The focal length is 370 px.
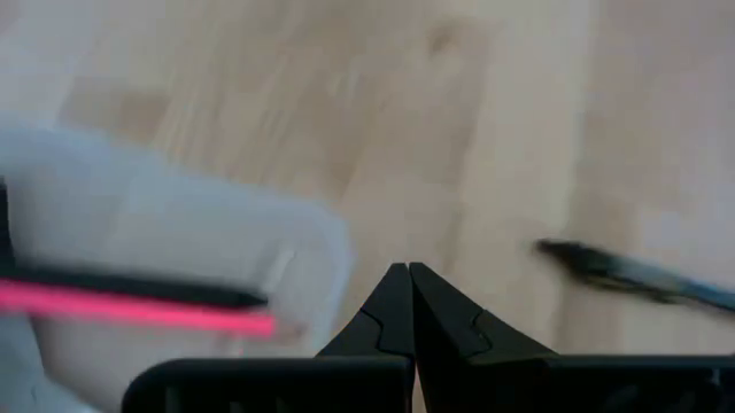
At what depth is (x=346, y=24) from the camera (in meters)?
0.17

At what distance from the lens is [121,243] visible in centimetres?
14.3

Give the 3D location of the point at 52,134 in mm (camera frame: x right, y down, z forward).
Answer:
(-133, -32, 154)

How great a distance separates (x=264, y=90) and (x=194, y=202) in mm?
56

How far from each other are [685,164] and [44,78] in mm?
275

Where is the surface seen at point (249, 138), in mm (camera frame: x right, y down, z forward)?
(-50, -30, 154)

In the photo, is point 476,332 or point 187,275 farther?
point 187,275

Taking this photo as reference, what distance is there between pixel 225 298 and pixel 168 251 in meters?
0.03

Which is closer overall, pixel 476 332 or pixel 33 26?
pixel 476 332

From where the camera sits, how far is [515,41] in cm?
16.6

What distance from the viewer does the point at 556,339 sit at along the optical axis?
0.13 metres

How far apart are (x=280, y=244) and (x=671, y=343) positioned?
14.8 centimetres

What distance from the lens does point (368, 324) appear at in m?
0.07

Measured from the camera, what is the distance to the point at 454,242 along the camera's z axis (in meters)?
0.14

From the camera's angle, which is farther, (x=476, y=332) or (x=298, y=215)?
(x=298, y=215)

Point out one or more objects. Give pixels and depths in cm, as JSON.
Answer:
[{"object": "pink pen", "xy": [126, 309], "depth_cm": 12.6}]

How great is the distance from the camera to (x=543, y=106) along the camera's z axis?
15.8 centimetres

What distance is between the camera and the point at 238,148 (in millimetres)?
153
